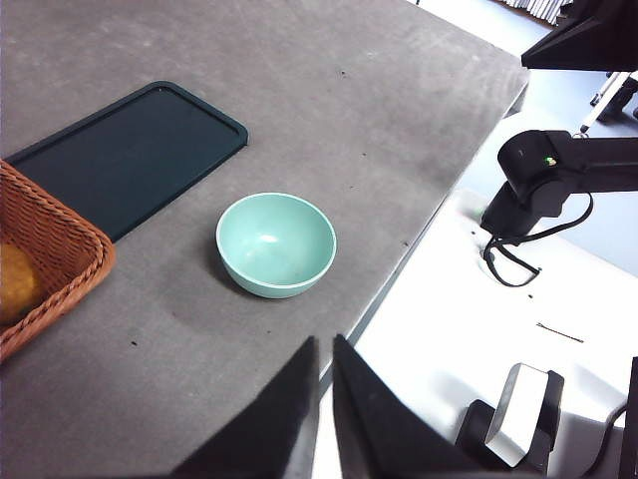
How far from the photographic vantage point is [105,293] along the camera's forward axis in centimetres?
43.3

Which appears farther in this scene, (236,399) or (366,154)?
(366,154)

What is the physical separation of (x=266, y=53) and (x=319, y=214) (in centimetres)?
39.1

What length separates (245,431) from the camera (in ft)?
0.255

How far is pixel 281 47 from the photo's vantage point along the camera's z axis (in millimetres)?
769

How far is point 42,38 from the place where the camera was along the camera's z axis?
0.649 metres

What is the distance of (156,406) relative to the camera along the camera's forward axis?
1.253 feet

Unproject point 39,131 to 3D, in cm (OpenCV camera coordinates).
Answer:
(-34.2, -13.0, 54.1)

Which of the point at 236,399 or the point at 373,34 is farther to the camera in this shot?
the point at 373,34

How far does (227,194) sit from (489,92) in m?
0.541

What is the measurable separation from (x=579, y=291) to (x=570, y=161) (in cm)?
17.6

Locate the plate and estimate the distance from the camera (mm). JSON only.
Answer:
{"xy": [131, 154], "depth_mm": 545}

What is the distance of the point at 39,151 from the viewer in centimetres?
51.8

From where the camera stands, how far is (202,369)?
409mm

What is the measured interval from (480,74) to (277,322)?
66.0 centimetres

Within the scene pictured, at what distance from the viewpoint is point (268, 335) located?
1.452ft

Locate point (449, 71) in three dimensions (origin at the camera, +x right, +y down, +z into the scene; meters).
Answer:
(0.225, -0.311, 0.837)

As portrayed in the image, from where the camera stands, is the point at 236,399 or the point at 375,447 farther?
the point at 236,399

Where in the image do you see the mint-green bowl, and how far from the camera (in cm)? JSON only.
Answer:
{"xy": [276, 244], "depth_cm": 50.8}
